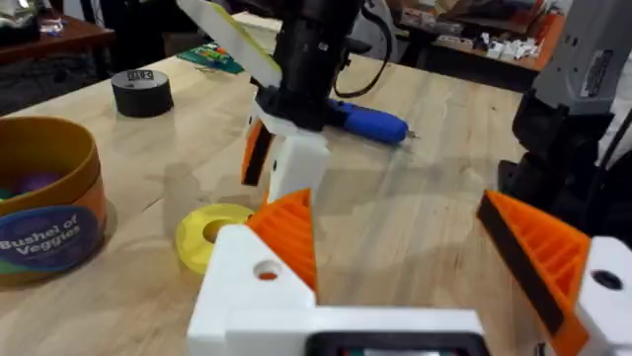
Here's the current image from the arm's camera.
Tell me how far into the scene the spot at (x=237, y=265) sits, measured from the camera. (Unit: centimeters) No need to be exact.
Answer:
It's roughly 13cm from the lens.
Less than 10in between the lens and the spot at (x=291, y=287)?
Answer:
yes
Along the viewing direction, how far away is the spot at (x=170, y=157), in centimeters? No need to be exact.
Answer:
49cm.
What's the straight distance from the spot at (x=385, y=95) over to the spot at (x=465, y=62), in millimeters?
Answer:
~1288mm
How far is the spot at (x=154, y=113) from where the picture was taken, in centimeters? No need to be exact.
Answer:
Close to 58cm.
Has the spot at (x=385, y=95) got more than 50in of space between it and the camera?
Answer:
no
